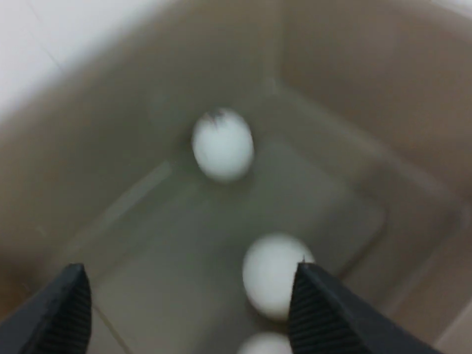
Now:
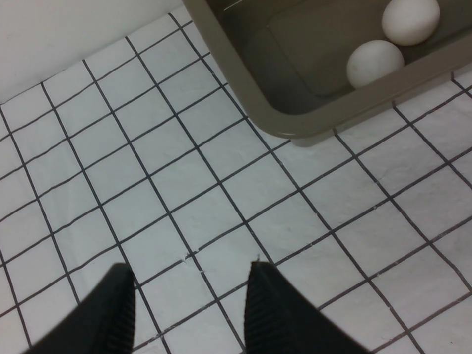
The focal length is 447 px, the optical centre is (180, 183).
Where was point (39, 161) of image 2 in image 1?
out of view
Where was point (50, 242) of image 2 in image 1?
out of view
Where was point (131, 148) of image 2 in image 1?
out of view
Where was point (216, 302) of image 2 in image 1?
out of view
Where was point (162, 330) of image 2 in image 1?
out of view
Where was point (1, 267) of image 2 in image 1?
out of view
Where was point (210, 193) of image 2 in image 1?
out of view
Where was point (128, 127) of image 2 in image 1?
out of view
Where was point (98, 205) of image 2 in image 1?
out of view
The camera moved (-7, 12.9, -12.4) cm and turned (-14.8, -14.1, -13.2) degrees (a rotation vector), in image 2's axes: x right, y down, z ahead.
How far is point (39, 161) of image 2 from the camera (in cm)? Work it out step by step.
Match in image 1: out of view, so can't triangulate
Depth by eye ≈ 41.3 cm
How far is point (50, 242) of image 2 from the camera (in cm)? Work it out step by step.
Match in image 1: out of view, so can't triangulate
Depth by eye ≈ 37.7 cm
